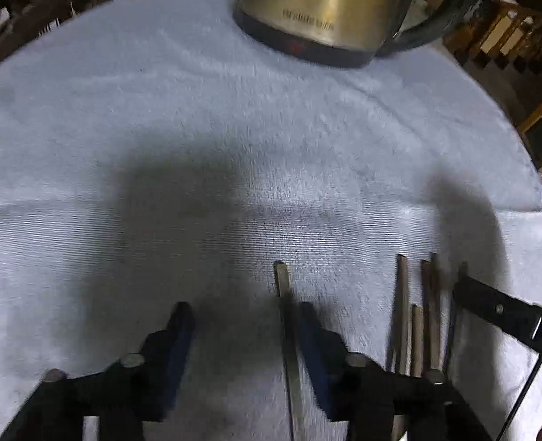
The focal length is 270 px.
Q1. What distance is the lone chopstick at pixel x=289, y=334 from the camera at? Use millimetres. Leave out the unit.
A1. 132

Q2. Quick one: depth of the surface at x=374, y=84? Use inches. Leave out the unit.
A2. 9.2

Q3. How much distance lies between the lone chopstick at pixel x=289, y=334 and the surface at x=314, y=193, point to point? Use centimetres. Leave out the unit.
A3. 8.4

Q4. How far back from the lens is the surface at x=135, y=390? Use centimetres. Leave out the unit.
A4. 6.2

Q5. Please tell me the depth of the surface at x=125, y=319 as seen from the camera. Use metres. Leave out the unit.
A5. 0.118

